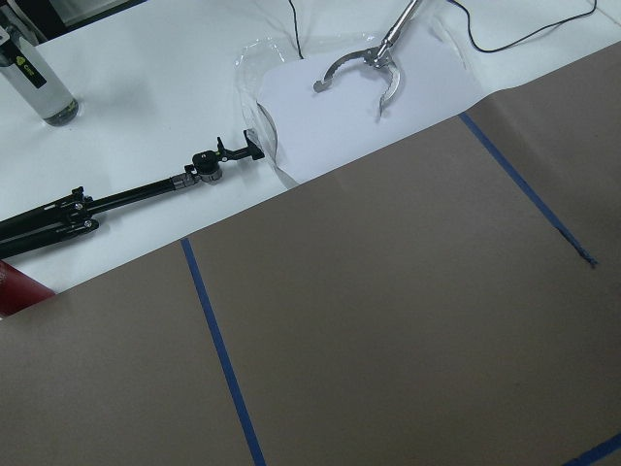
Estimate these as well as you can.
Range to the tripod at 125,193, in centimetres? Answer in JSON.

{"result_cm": 71.2}

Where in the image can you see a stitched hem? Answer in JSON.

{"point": null}

